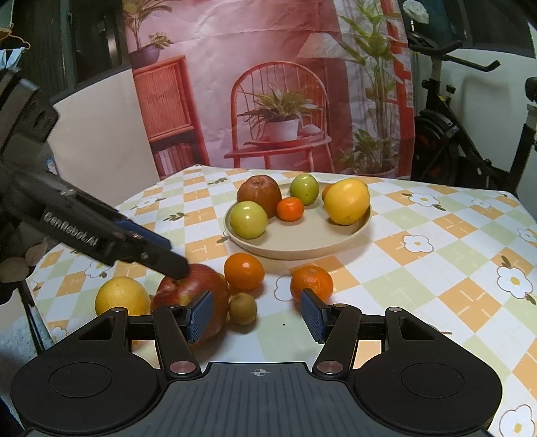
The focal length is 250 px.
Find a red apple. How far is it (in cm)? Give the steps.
Location: (261, 188)
Edges: (242, 184), (278, 202)
Size in the image = √((278 − 242)² + (202 − 184)²) = 40 px
Physical size ≈ 5.8 cm
Depth = focal length × physical size / size in the image = 250 × 5.8 / 40 = 36.2 cm
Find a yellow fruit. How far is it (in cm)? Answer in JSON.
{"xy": [347, 199], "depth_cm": 28.6}
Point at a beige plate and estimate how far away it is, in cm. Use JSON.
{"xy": [310, 237], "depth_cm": 30.4}
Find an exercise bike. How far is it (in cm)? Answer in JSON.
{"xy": [446, 155], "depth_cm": 93.6}
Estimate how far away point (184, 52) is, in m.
0.715
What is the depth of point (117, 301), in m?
0.182
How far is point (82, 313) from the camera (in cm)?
24.3
